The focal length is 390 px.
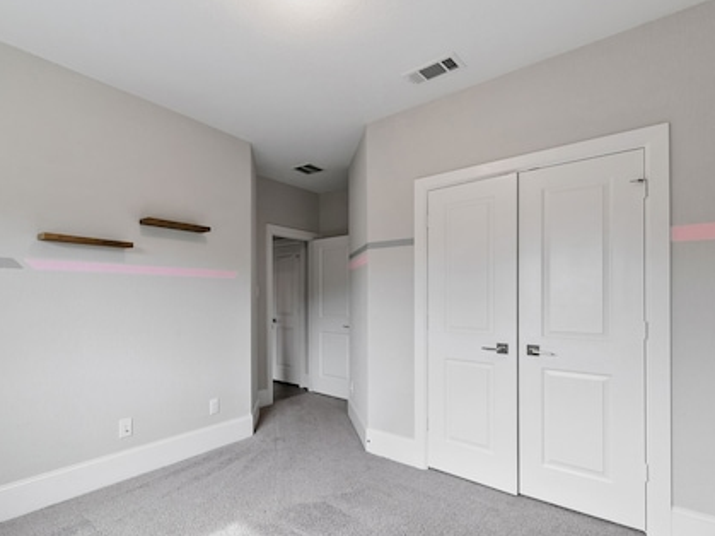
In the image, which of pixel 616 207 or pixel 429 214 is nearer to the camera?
pixel 616 207

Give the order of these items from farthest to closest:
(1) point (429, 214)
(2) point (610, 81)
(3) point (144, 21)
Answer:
(1) point (429, 214)
(2) point (610, 81)
(3) point (144, 21)

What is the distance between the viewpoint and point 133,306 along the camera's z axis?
2.61m

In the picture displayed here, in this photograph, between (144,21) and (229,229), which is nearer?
(144,21)

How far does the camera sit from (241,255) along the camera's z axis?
3490 millimetres

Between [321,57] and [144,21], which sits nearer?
[144,21]

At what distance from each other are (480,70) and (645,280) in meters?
1.59

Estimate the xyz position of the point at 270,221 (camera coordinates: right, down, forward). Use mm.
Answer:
(-1069, -528, 4571)

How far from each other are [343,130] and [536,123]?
153cm

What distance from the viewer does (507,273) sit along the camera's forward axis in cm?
262

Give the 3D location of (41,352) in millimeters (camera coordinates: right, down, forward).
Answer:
(-1936, 521, 2126)

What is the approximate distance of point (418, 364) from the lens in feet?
9.58

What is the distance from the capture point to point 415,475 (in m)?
2.71

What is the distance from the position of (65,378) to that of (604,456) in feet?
10.6

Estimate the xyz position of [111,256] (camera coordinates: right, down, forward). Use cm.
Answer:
(-172, -7, 253)

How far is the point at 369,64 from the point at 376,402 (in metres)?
2.44

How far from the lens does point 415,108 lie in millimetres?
3147

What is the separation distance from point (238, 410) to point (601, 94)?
11.2 feet

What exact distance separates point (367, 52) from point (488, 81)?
896mm

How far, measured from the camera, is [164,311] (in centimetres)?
280

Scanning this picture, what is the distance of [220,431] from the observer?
3084 millimetres

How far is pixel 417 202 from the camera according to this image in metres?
3.02

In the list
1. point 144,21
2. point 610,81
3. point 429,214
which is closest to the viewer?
point 144,21
